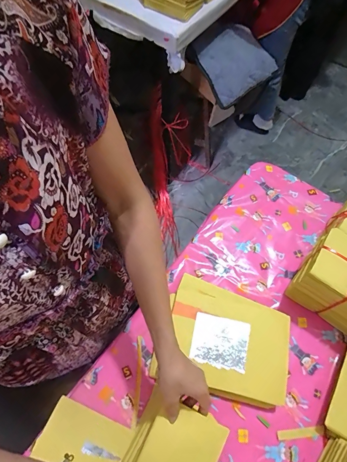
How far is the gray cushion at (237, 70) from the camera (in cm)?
116.9
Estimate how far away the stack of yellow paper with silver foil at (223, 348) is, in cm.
58.5
